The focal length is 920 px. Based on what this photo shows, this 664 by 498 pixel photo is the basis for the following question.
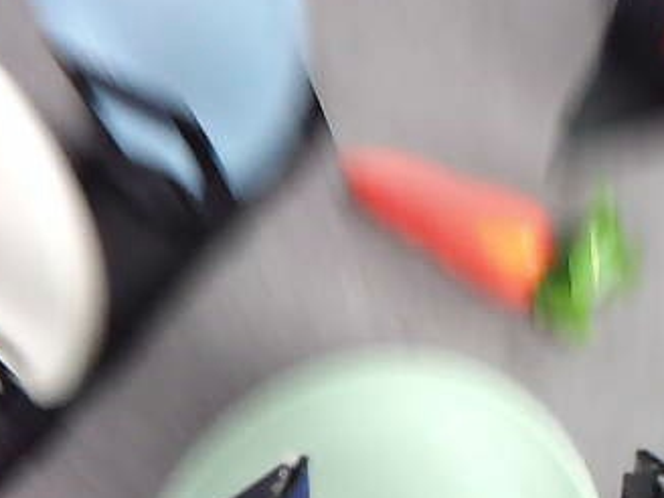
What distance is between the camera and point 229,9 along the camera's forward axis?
0.497 metres

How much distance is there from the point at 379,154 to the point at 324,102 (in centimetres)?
5.9

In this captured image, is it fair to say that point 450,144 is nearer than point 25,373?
No

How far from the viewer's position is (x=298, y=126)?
1.758ft

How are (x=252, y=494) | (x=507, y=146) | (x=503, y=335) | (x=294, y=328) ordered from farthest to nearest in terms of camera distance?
(x=507, y=146) > (x=294, y=328) > (x=503, y=335) > (x=252, y=494)

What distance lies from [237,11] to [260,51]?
0.93 inches

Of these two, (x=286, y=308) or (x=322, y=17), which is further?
(x=322, y=17)

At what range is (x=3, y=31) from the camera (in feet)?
2.288

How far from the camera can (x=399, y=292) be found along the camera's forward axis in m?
0.487

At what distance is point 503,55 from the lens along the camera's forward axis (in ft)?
1.857

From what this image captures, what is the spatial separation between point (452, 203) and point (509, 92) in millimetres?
112

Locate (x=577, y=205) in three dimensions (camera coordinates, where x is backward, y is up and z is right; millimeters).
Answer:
(-488, 24, 133)

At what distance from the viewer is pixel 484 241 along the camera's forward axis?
44.7 cm

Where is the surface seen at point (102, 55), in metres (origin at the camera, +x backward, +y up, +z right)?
(-0.553, 0.108, -0.127)

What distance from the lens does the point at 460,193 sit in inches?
18.99

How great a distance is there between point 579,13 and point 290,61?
20.9 centimetres

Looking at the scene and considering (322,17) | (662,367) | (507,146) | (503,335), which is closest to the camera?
(662,367)

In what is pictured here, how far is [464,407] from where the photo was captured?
41.5 cm

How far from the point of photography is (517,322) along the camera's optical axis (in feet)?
1.501

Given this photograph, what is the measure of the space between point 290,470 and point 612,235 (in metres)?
0.350

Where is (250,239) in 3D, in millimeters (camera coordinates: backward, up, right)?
(-533, 5, -46)

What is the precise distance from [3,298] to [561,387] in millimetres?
283
